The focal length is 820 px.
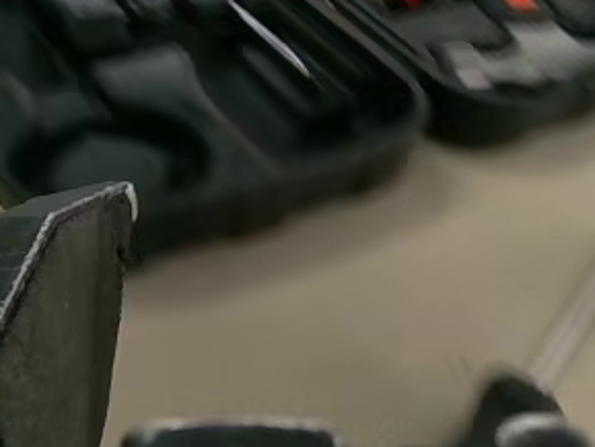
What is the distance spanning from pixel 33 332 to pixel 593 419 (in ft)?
0.570

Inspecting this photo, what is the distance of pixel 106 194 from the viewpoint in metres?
0.096

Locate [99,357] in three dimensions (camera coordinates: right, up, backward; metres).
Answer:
(-0.021, -0.014, -0.090)

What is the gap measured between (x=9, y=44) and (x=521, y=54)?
191 mm

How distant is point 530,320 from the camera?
0.231 meters

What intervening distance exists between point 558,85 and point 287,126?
0.328 feet

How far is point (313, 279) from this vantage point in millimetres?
235

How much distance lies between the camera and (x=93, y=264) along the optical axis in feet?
0.295

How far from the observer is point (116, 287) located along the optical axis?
10.0 centimetres

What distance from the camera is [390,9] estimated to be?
1.087 feet

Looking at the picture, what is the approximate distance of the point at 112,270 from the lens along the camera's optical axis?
3.84 inches

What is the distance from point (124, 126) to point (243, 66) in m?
0.060

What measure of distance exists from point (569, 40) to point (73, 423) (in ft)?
0.945

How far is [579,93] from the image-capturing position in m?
0.291

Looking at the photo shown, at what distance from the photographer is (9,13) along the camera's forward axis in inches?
12.32

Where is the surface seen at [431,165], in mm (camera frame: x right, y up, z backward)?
(47, 20, -280)

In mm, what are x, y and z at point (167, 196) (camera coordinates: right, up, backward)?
(-35, 8, -226)
